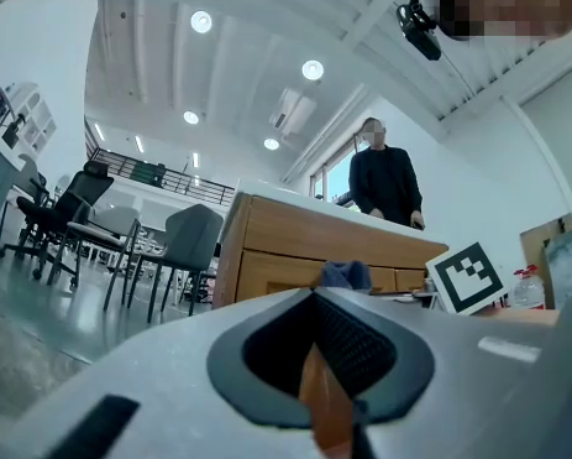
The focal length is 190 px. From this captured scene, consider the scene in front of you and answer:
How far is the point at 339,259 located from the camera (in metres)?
0.277

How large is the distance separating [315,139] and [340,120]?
108.3cm

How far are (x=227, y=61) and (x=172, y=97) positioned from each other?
9.485 feet

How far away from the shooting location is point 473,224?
1637 mm

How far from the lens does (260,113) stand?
5.772m

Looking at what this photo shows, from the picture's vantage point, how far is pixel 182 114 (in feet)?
20.064

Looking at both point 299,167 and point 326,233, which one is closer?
point 326,233

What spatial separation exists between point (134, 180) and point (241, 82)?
4.848 meters

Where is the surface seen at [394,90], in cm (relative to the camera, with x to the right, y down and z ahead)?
(124.2, -157.7, 156.3)

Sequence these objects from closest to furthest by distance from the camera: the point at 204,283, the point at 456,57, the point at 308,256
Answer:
the point at 308,256 → the point at 456,57 → the point at 204,283

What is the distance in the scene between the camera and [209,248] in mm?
1355

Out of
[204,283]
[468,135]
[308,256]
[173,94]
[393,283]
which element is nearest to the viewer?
[308,256]

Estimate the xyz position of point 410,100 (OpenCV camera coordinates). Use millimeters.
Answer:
(1525, -1551, 1645)

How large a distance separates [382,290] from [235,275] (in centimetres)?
24.1

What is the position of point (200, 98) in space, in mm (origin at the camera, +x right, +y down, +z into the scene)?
(-3166, -4487, 5384)

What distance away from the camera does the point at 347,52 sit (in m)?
1.281

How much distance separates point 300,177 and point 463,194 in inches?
231.19

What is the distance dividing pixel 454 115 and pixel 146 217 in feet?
27.243

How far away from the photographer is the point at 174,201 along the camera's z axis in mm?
5790

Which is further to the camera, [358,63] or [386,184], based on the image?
[358,63]

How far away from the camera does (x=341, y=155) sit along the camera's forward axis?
5.287m

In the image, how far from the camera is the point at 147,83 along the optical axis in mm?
4760
